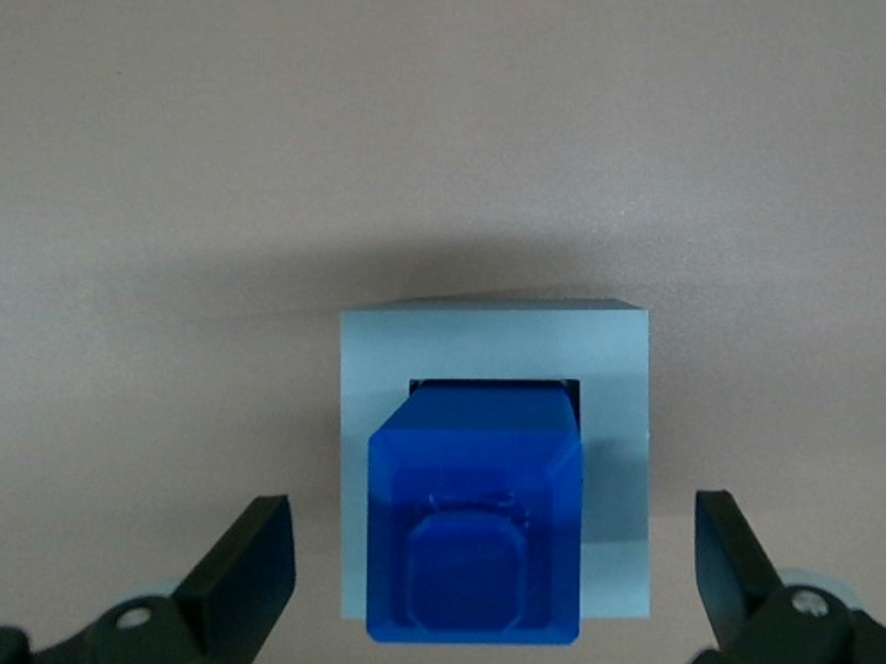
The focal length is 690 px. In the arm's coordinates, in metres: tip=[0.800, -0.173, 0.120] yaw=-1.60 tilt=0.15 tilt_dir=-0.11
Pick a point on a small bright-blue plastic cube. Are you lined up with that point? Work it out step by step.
Small bright-blue plastic cube: at (474, 553)
Where the gripper would land: (500, 488)
Gap right in the image: about -0.004 m
Gap up in the image: about -0.005 m
Image right, in the arm's axes = (cos(yaw), sin(yaw)) = (cos(-1.60), sin(-1.60)) = (-0.029, -1.000)
Image up, in the arm's axes = (-sin(yaw), cos(yaw)) = (1.000, -0.029)
Move = gap right * image right + gap up * image up = -0.004 * (-0.029, -1.000) + (-0.005) * (1.000, -0.029) = (-0.005, 0.004) m
Goal = tip + move = (0.800, -0.173) + (-0.005, 0.004) = (0.795, -0.169) m
Length of the move = sqrt((-0.005)^2 + 0.004^2) = 0.006 m
Lined up (within 0.02 m)? 0.006 < 0.02, so yes
